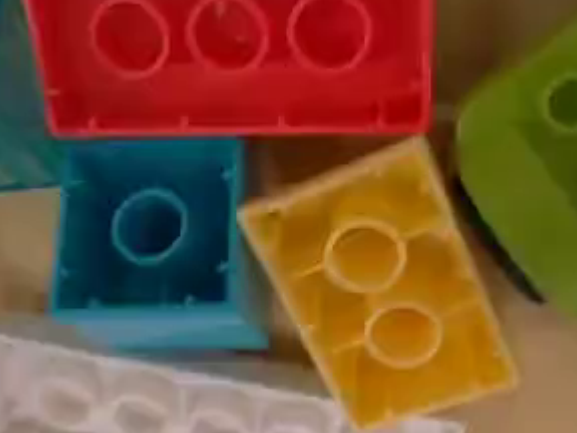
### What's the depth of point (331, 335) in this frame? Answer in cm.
Approx. 13.6 cm.

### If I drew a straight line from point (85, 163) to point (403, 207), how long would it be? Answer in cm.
Approx. 5.6 cm.

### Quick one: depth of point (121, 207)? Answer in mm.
Approx. 135 mm.

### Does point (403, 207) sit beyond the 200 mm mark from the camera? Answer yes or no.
No.

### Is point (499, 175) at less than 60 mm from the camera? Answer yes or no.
No.

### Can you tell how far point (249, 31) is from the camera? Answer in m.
Approx. 0.127 m.

